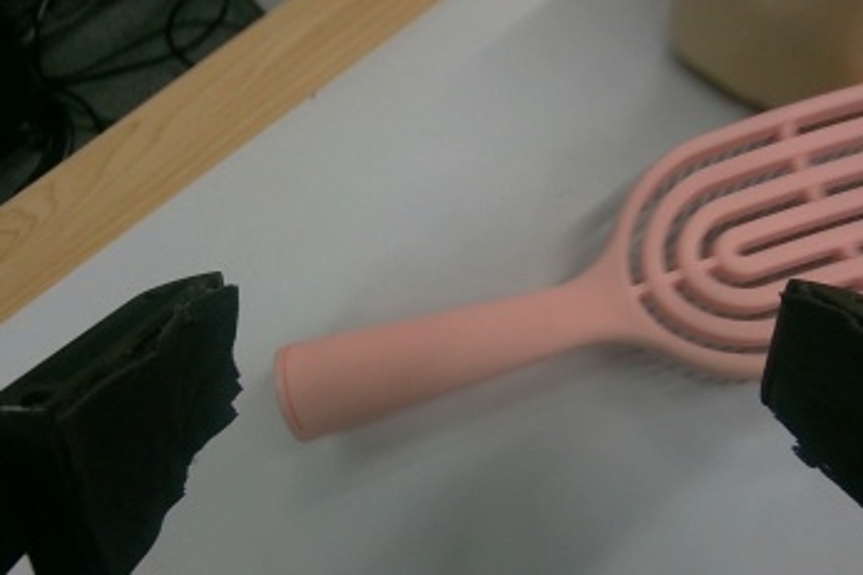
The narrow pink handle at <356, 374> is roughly 2 centimetres across.
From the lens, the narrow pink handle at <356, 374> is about 16 centimetres away.
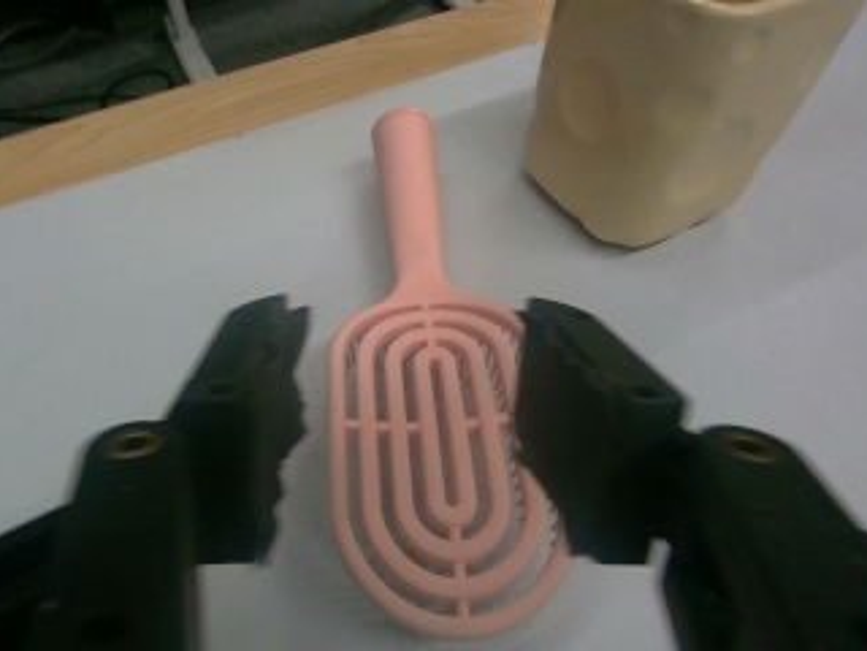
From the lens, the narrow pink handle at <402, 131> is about 27 centimetres away.
